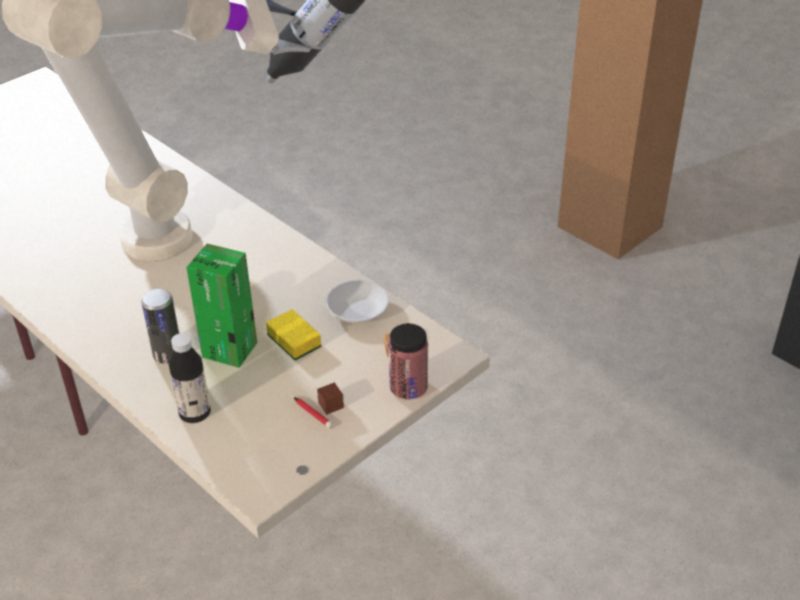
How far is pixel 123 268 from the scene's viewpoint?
84.86 inches

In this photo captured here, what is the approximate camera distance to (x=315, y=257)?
85.61 inches

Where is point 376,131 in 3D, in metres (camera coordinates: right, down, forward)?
(-0.090, -0.647, 4.273)

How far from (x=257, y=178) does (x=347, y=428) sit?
234.5cm

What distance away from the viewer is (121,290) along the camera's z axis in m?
2.105

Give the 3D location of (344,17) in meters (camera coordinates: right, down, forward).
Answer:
(-0.113, -0.573, 2.259)

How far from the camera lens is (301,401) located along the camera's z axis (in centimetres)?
186.3

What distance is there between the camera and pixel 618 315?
345.1 centimetres

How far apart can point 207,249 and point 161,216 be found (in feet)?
0.973

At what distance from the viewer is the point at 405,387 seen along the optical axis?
1853 mm

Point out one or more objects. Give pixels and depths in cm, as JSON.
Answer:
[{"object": "bottle", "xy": [310, 34], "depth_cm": 228.8}, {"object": "jar", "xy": [408, 361], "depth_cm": 181.3}]

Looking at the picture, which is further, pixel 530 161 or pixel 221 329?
pixel 530 161

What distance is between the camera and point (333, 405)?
6.066ft

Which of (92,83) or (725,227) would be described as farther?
(725,227)

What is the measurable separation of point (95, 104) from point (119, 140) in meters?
0.092

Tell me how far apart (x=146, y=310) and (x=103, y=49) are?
3240 mm

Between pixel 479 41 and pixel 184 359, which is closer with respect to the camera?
pixel 184 359

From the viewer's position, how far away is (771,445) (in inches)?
119.62
